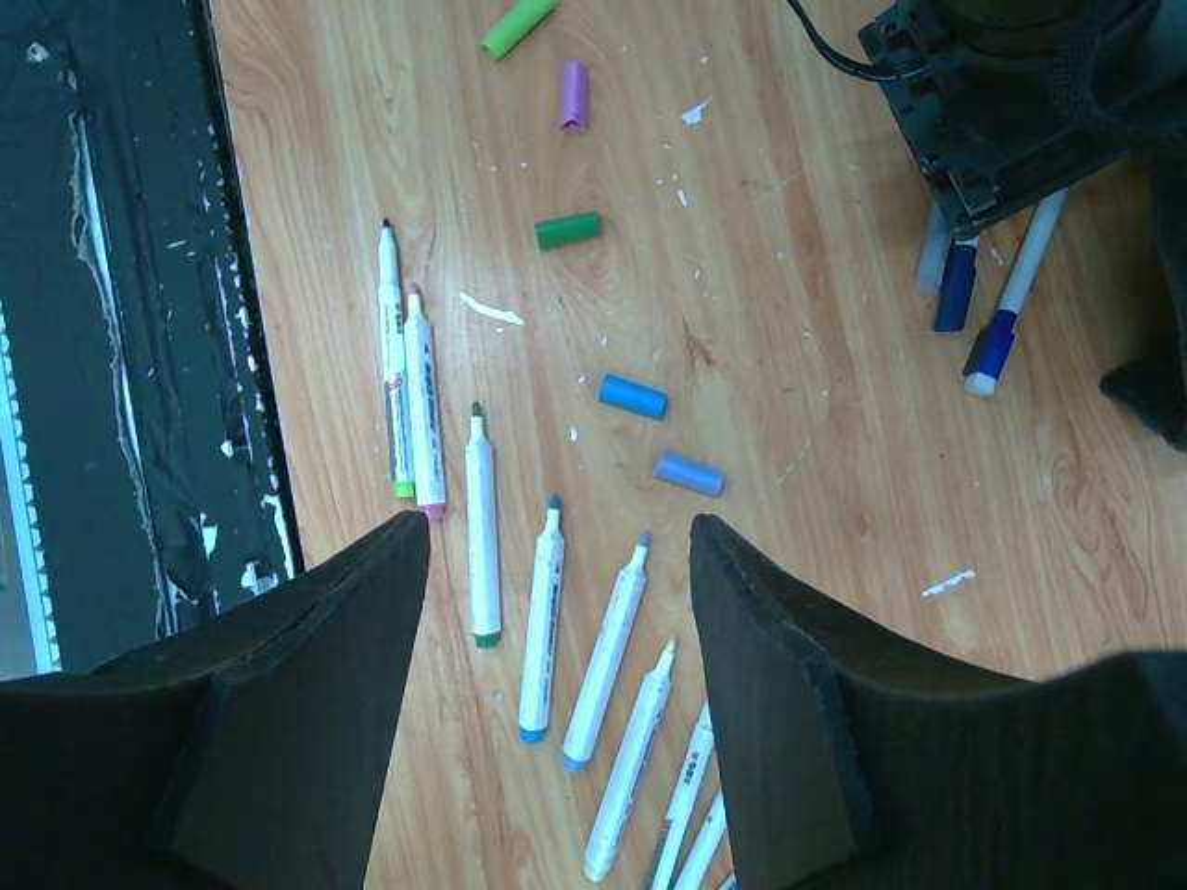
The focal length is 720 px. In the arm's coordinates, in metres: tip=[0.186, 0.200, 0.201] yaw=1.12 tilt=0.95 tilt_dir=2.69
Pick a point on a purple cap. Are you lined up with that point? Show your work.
Purple cap: pixel (575, 91)
Going straight down, the gripper lands at: (575, 515)
Error right in the image ≈ -0.001 m
Error up in the image ≈ 0.201 m
Image right, in the arm's axes = (cos(yaw), sin(yaw)) = (cos(1.12), sin(1.12)) = (0.436, 0.900)
Image up, in the arm's axes = (-sin(yaw), cos(yaw)) = (-0.900, 0.436)
Move = error right * image right + error up * image up = -0.001 * (0.436, 0.900) + 0.201 * (-0.900, 0.436) = (-0.181, 0.087) m
New position = tip + move = (0.186, 0.200) + (-0.181, 0.087) = (0.005, 0.287) m
Distance to move = sqrt((-0.181)^2 + 0.087^2) = 0.201 m
Lined up (within 0.02 m)? 0.201 >= 0.02, so no
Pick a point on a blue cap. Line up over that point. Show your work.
Blue cap: pixel (633, 397)
Going straight down, the gripper lands at: (575, 515)
Error right in the image ≈ 0.026 m
Error up in the image ≈ 0.054 m
Image right, in the arm's axes = (cos(yaw), sin(yaw)) = (cos(1.12), sin(1.12)) = (0.436, 0.900)
Image up, in the arm's axes = (-sin(yaw), cos(yaw)) = (-0.900, 0.436)
Move = error right * image right + error up * image up = 0.026 * (0.436, 0.900) + 0.054 * (-0.900, 0.436) = (-0.037, 0.047) m
New position = tip + move = (0.186, 0.200) + (-0.037, 0.047) = (0.149, 0.247) m
Distance to move = sqrt((-0.037)^2 + 0.047^2) = 0.060 m
Lined up to begin with (within 0.02 m)? 0.060 >= 0.02, so no
